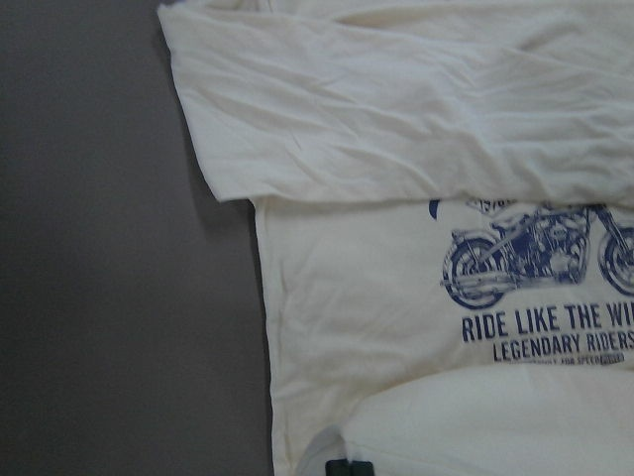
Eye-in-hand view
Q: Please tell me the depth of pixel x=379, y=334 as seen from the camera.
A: Roughly 319 mm from the viewpoint.
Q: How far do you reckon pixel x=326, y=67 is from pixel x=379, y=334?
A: Roughly 192 mm in a straight line.
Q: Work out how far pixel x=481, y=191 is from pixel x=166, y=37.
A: Looks like 245 mm.
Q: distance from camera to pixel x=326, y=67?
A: Around 330 mm.
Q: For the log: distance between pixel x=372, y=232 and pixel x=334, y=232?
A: 27 mm or so.
